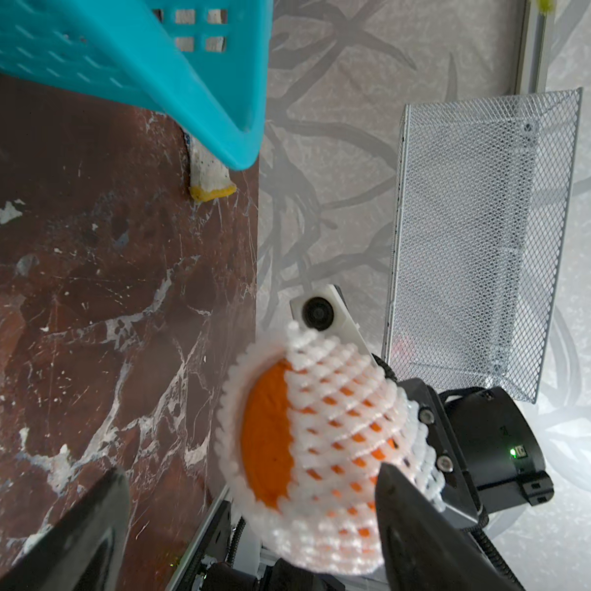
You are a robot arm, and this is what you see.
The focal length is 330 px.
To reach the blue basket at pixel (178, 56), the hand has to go left.
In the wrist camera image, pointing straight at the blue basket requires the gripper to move up.
